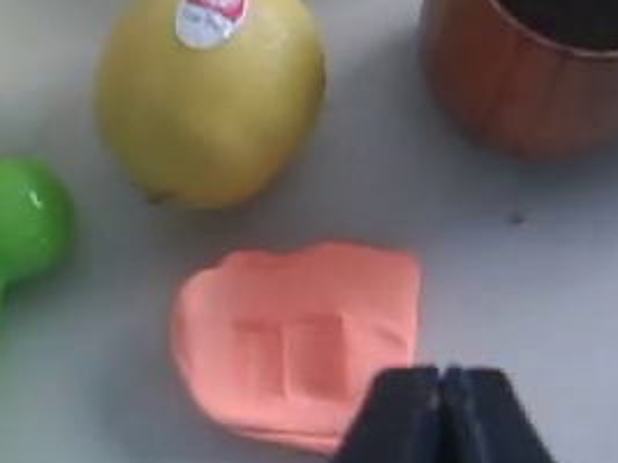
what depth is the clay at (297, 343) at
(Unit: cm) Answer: Approximately 32.1 cm.
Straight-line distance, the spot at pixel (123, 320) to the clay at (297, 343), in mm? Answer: approx 50 mm
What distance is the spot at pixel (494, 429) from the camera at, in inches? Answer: Approximately 4.0 in.
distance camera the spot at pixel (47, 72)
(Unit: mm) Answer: Depth: 354 mm.
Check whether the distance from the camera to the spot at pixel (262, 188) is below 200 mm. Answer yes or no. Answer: No.
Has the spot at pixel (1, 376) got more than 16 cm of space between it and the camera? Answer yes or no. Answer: Yes.
